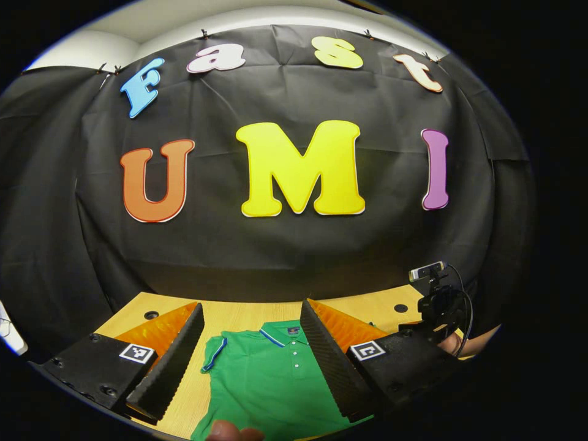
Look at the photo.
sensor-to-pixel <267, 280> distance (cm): 55.3
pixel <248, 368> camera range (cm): 30.5
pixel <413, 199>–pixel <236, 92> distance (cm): 64.1
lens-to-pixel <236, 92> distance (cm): 46.6
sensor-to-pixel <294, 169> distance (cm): 50.5
